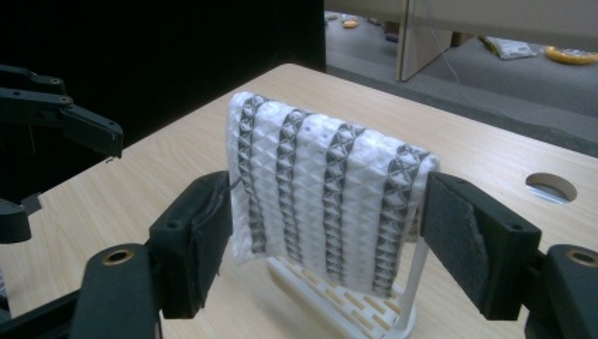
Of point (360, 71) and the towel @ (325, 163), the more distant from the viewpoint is point (360, 71).
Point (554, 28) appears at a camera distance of 120 cm.
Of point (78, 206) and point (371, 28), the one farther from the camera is point (371, 28).
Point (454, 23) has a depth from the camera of 143 cm.
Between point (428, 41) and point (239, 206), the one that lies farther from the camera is point (428, 41).
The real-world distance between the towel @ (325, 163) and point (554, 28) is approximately 153 cm.
